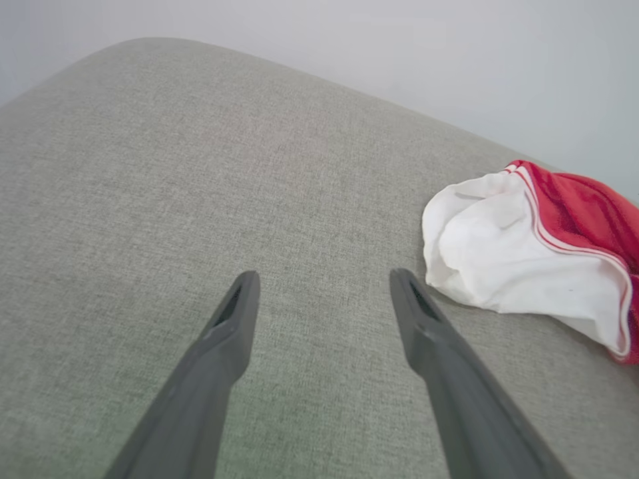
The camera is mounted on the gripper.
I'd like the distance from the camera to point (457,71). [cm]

46 cm

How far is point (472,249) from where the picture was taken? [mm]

200 mm

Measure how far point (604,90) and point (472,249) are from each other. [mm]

462 mm

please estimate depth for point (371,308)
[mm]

170 mm

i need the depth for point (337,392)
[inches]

6 in

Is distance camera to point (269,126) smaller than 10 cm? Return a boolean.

false

